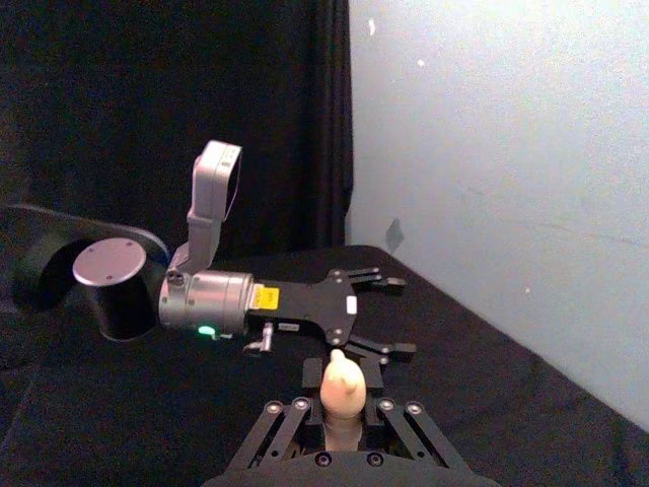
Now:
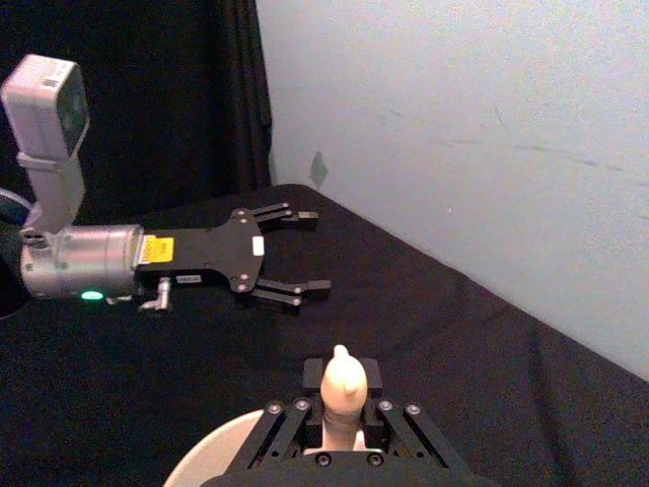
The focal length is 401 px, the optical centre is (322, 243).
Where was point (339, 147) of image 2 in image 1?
[417, 217]
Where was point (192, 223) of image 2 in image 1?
[274, 274]
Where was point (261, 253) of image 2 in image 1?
[353, 311]
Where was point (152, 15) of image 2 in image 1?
[262, 91]
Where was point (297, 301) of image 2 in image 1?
[384, 361]
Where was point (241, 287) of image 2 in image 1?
[336, 341]
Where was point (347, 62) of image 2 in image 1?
[433, 142]
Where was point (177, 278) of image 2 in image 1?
[279, 325]
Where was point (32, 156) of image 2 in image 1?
[198, 216]
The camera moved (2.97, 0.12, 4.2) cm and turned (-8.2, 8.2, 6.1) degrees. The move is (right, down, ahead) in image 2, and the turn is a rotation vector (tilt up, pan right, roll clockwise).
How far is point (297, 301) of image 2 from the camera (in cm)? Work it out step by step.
In image 1: (384, 361)
Lens distortion: small
Without the rotation = (384, 361) rotated by (8.2, -8.2, -6.1) degrees = (334, 296)
Parallax in x = 334 − 297 = 37 px
Pixels from centre = 334 − 322 = 12 px
Depth = (focal length × move right − pixels from centre × move ahead) / parallax = (401 × 2.97 − 12 × 4.2) / 37 = (1190.97 − 50.4) / 37 = 1140.57 / 37 = 30.8 cm
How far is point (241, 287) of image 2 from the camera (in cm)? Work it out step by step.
In image 1: (336, 341)
Lens distortion: small
Without the rotation = (336, 341) rotated by (8.2, -8.2, -6.1) degrees = (286, 283)
Parallax in x = 286 − 241 = 45 px
Pixels from centre = 286 − 322 = -36 px
Depth = (focal length × move right − pixels from centre × move ahead) / parallax = (401 × 2.97 − (-36) × 4.2) / 45 = (1190.97 − (-151.2)) / 45 = 1342.17 / 45 = 29.8 cm
